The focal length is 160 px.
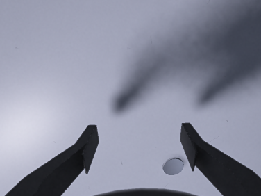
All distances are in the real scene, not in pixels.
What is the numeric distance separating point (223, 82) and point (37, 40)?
146mm

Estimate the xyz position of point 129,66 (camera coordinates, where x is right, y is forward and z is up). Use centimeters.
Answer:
(0.0, 12.1, 2.4)

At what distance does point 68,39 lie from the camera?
0.376ft

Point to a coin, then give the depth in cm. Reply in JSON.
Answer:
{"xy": [173, 166], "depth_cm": 15.7}

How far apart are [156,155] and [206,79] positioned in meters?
0.09

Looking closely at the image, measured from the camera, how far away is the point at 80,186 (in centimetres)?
16.6

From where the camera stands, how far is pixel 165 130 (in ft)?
0.47

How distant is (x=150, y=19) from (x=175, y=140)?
10.7cm

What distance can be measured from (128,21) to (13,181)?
18.4cm

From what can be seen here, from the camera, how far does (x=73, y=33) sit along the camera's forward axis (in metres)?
0.11

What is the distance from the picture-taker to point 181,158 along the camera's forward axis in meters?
0.16

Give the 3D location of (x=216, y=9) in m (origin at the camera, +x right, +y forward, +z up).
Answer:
(0.061, 0.108, 0.062)

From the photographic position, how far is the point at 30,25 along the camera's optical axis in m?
0.11

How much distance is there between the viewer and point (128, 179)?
0.541 feet

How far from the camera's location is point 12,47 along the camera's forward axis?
0.382ft
